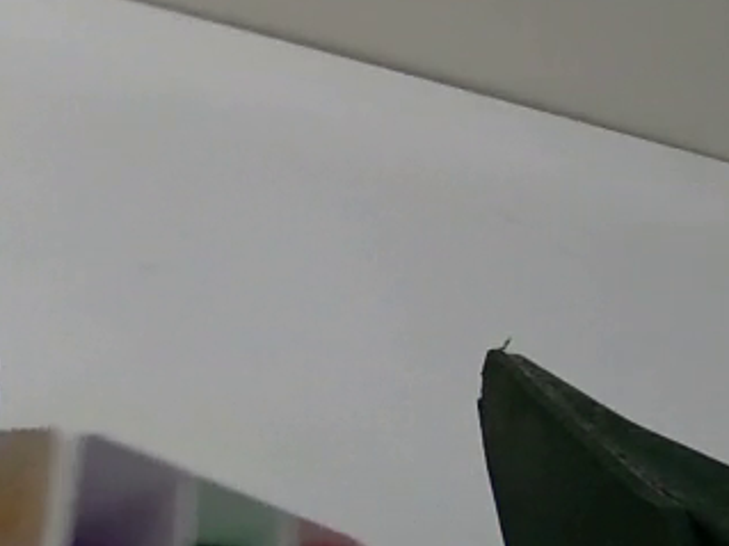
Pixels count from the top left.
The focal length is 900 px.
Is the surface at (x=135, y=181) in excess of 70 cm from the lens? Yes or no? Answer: No.
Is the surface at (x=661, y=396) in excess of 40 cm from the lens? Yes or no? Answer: Yes.
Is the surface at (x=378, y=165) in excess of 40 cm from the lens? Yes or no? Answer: Yes.
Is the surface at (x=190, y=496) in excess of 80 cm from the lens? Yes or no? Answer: No.
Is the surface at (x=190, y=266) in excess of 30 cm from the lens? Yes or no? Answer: Yes.
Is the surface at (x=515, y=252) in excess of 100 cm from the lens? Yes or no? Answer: No.
